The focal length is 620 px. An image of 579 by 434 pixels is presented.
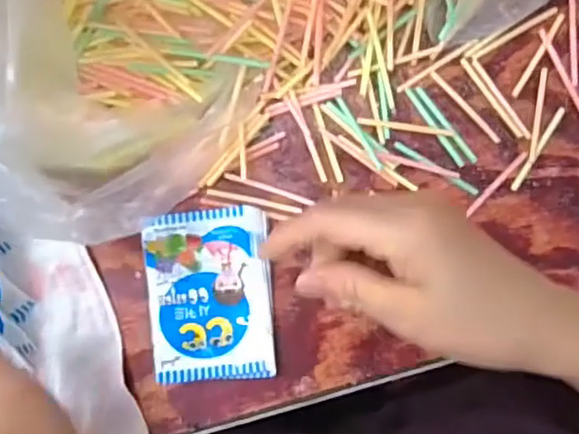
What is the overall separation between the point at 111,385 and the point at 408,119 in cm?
25.9

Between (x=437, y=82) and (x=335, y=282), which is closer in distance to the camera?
(x=335, y=282)

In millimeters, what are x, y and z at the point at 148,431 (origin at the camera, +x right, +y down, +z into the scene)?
(-90, 138, 393)

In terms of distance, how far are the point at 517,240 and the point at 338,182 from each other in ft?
0.397

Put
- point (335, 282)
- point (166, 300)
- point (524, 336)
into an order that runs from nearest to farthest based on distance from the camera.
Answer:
point (524, 336) < point (335, 282) < point (166, 300)

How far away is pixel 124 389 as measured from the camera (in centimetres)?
39.6

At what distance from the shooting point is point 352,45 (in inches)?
16.07

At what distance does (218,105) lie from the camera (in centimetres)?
39.9

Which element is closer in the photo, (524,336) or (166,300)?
(524,336)

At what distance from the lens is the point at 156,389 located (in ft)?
1.312

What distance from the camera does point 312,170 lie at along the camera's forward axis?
1.331 feet

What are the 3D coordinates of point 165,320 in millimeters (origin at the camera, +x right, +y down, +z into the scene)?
(-78, 66, 391)

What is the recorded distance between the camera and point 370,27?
15.81 inches

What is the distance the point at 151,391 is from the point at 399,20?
292 millimetres

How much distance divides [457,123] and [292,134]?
11.0cm

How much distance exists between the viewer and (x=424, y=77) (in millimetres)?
408

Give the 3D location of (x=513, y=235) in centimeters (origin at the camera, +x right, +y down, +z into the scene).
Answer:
(14.5, 1.2, 39.8)

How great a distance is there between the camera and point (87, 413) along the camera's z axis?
0.396 metres

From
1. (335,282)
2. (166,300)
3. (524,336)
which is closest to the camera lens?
(524,336)

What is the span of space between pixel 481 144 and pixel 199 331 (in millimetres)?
220

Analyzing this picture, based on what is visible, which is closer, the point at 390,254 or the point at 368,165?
the point at 390,254

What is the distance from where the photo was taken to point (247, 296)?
0.392 metres

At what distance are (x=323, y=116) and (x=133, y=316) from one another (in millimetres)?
182
